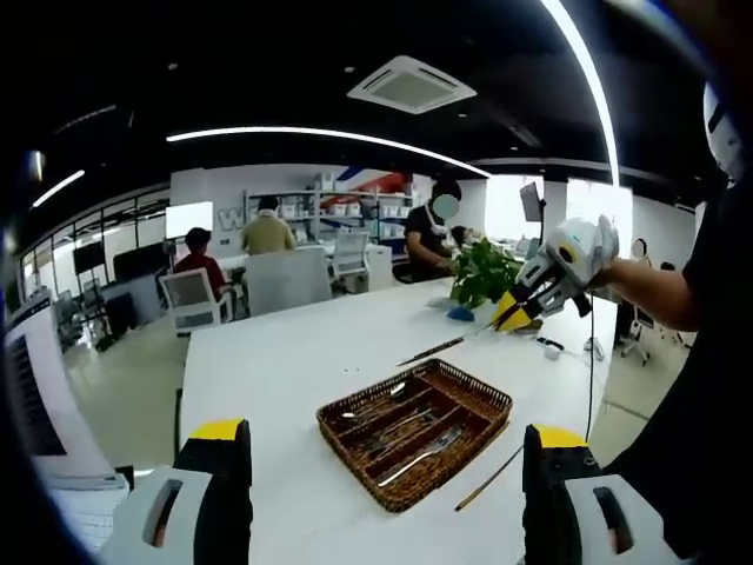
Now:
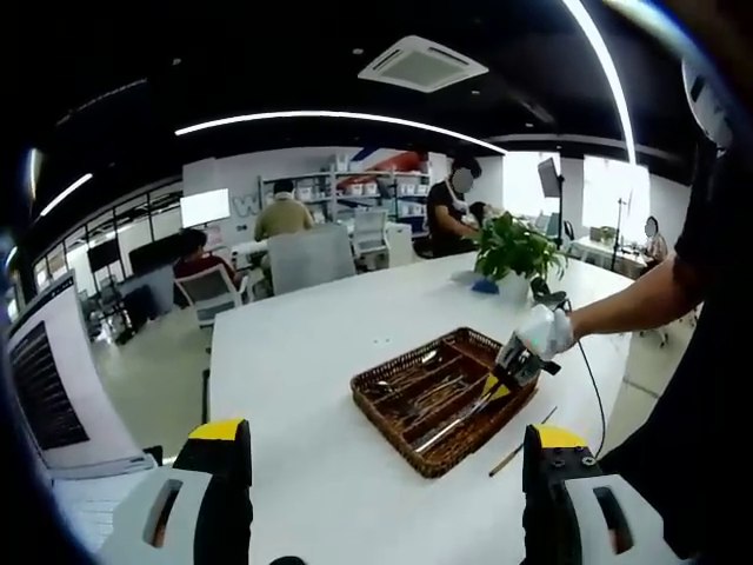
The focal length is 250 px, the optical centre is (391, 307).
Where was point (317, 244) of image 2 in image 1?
[294, 265]
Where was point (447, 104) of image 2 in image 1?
[434, 126]
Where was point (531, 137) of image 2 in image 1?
[515, 160]
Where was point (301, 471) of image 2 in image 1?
[267, 499]
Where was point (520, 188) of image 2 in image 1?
[502, 212]
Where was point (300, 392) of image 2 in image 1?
[268, 420]
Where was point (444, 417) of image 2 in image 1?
[410, 451]
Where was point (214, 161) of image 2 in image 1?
[203, 172]
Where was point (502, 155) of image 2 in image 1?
[486, 179]
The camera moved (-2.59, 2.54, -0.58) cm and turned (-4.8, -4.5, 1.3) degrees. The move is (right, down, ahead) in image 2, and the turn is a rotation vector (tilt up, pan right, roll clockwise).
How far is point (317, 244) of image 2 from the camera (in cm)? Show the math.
In image 1: (294, 265)
Lens distortion: small
Without the rotation = (294, 265) rotated by (4.8, 4.5, -1.3) degrees = (313, 247)
Shift in x = 313 - 317 = -4 px, too small to triangulate
Depth by eye: about 125.7 cm
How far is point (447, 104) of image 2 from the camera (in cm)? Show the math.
In image 1: (434, 126)
Lens distortion: too large to triangulate
Depth by eye: about 306.0 cm
